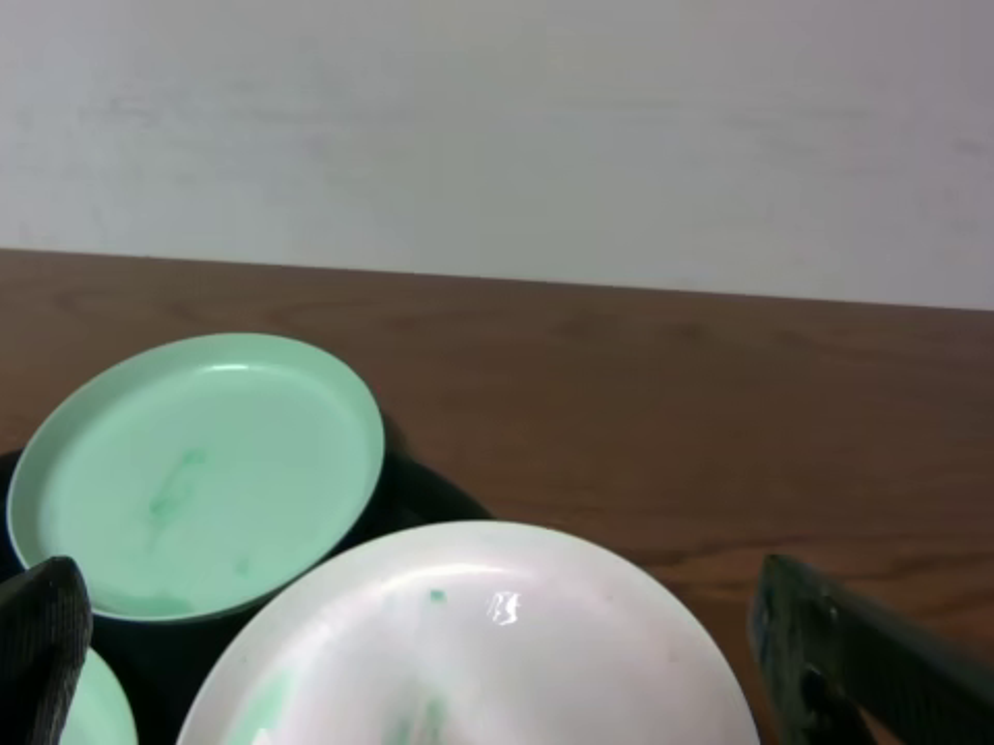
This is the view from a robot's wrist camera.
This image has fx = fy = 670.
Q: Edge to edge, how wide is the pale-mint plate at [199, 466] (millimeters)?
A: 180 mm
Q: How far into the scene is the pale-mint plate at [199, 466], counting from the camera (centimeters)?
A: 34.8 cm
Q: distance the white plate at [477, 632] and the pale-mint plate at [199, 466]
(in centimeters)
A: 16.7 cm
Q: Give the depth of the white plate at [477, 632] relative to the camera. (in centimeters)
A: 26.8 cm
